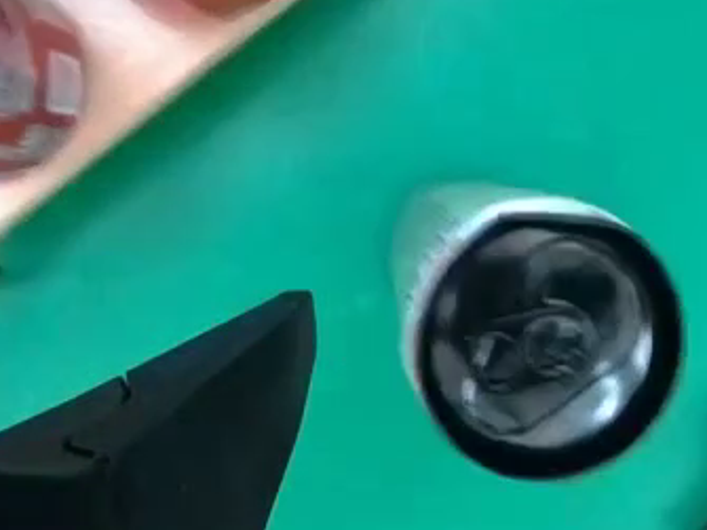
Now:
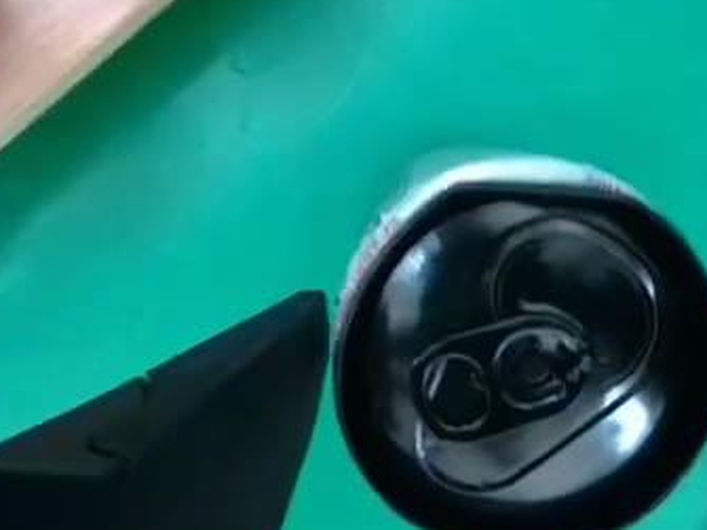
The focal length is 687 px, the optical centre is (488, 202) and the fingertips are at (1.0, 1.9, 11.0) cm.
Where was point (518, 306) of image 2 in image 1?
[542, 301]
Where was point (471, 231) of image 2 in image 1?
[509, 247]
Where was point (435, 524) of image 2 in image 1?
[476, 455]
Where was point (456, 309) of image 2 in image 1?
[499, 301]
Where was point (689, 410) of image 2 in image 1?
[650, 390]
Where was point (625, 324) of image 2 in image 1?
[611, 318]
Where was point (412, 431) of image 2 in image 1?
[462, 386]
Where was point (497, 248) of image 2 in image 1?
[526, 259]
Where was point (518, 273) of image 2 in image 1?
[541, 277]
